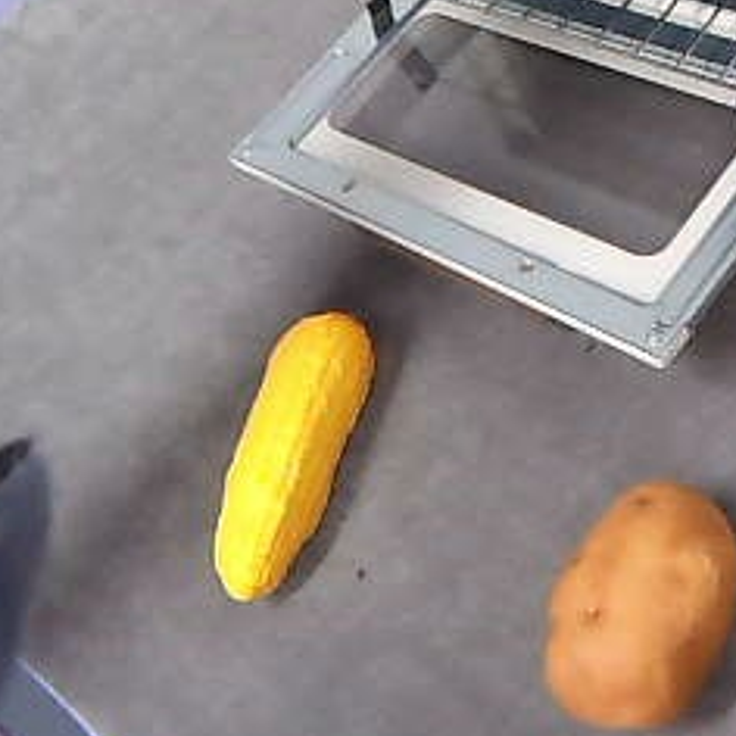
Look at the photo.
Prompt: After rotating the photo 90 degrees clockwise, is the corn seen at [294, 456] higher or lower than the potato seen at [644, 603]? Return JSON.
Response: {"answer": "higher"}

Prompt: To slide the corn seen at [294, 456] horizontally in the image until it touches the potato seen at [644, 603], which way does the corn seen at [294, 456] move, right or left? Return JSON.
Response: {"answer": "right"}

